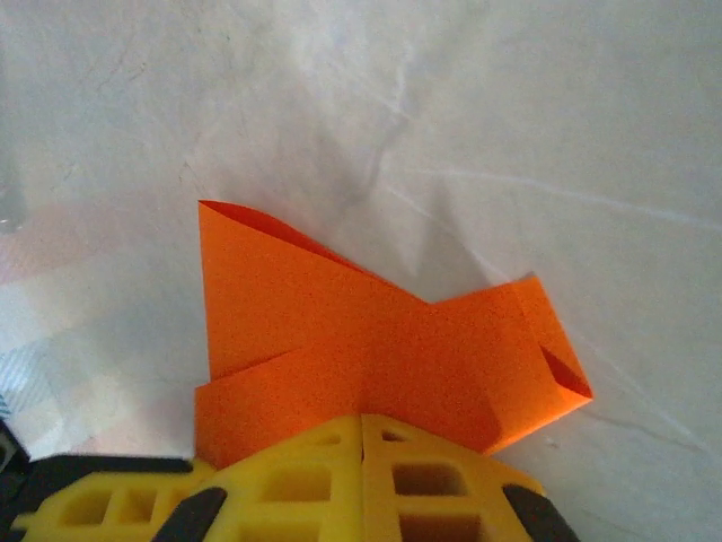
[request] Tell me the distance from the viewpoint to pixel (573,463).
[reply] Approx. 6.5 centimeters
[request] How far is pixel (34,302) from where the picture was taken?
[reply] Approx. 25.7 centimeters
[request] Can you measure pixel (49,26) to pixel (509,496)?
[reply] Approx. 16.2 centimeters
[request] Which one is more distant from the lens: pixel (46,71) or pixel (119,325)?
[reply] Pixel (119,325)
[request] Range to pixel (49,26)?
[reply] Approx. 12.5 centimeters
